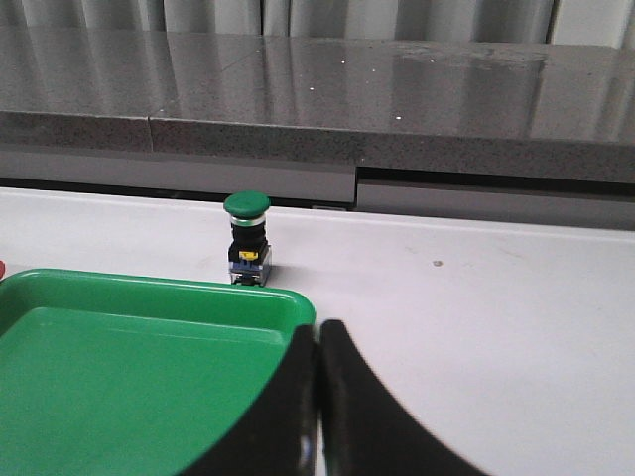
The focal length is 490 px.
1. How far forward until the jaws are level with the green button near (248, 203)?
1) 43.6 centimeters 2) 28.1 centimeters
2
2. If you want to line up with the green button near (248, 203), is it a left or a right move?
1) right 2) left
2
